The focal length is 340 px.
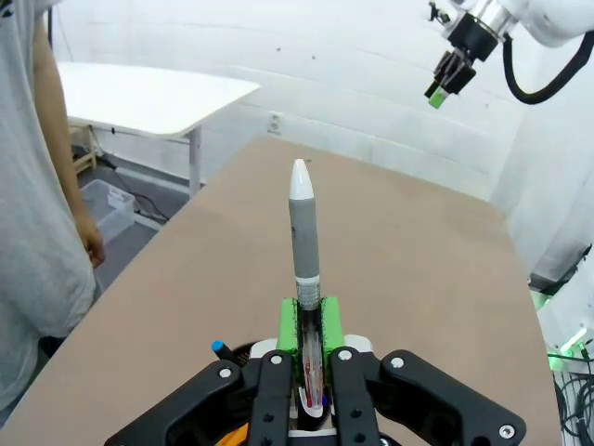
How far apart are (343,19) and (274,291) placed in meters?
1.440

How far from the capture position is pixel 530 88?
1.208m

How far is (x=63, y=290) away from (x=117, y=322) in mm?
162

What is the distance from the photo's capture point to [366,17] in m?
1.323

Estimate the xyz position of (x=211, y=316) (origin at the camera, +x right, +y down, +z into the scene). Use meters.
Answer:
(-0.095, 0.099, 0.358)

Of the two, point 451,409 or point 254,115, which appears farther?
point 254,115

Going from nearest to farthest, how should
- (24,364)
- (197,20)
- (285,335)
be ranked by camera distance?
(285,335) < (24,364) < (197,20)

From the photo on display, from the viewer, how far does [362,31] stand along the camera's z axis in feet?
4.481

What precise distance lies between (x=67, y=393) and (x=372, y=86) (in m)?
1.632

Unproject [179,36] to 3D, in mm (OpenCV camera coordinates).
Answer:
(-655, -1068, 1601)

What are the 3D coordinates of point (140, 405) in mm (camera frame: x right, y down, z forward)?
(-145, 166, 259)

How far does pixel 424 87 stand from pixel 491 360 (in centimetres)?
140.8

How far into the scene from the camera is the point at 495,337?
38.7cm

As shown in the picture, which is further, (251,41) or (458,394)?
(251,41)

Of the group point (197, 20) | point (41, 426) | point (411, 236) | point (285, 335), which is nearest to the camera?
point (285, 335)

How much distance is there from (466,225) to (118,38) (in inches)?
85.33

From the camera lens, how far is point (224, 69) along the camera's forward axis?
1659mm

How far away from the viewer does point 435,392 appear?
8.2 cm

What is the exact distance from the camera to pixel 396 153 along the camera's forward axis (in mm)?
1664

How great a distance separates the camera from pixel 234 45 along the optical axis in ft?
5.142

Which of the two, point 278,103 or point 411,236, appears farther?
point 278,103

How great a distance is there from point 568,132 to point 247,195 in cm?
164.6

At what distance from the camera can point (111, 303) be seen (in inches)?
13.46
